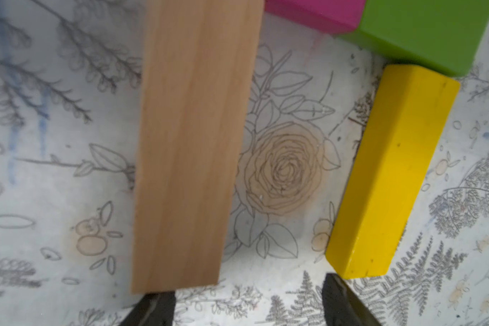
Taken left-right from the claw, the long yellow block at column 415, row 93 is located 0.06 m right.
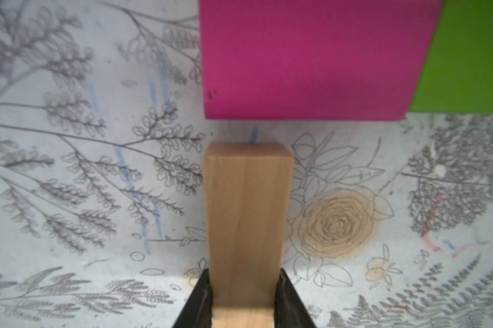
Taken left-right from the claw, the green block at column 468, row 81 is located 0.07 m right.
